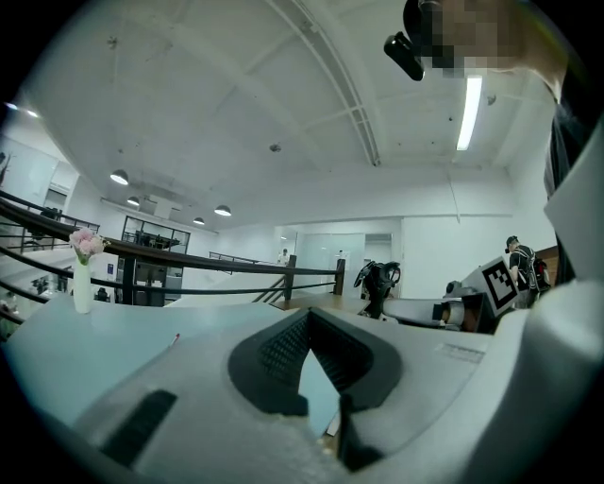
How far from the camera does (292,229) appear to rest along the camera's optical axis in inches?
225.24

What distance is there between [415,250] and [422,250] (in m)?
0.12

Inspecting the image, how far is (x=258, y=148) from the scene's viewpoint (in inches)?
115.79

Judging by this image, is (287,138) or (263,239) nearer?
(287,138)

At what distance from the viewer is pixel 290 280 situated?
1.59 m

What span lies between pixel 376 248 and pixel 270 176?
166.60 inches

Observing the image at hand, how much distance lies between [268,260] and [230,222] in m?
2.63

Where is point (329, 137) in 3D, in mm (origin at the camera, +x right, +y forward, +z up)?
(468, 2564, 2116)

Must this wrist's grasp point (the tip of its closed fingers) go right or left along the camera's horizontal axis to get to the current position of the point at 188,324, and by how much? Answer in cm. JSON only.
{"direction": "left", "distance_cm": 51.1}

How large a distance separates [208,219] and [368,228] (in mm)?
7211

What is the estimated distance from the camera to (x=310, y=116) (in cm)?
215.9

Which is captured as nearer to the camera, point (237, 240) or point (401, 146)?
point (401, 146)

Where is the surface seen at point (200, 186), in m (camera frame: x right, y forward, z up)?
(-3.954, 4.398, 1.974)

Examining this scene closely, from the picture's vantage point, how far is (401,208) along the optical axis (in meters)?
2.48

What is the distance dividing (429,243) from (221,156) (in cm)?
509.7

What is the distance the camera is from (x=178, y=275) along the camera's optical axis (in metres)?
5.37

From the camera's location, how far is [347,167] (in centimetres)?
325.7

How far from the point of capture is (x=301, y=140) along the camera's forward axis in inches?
103.03

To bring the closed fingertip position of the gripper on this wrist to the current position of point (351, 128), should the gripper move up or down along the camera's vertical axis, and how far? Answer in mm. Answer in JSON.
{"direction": "up", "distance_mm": 2145}

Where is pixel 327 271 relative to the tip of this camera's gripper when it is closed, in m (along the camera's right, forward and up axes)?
(0.322, 2.210, -0.477)

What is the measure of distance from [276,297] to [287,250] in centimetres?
262.8

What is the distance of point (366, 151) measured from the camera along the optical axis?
251.0cm

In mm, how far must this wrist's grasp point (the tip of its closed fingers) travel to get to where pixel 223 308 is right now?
882

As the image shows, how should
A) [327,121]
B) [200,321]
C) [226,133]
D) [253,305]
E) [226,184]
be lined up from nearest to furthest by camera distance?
[200,321]
[253,305]
[327,121]
[226,133]
[226,184]

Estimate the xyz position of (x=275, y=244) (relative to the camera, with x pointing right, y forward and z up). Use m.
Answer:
(-1.014, 4.448, -0.143)

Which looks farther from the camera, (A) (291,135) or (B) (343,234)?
(B) (343,234)

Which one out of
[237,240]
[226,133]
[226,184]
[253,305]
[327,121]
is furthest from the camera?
[237,240]
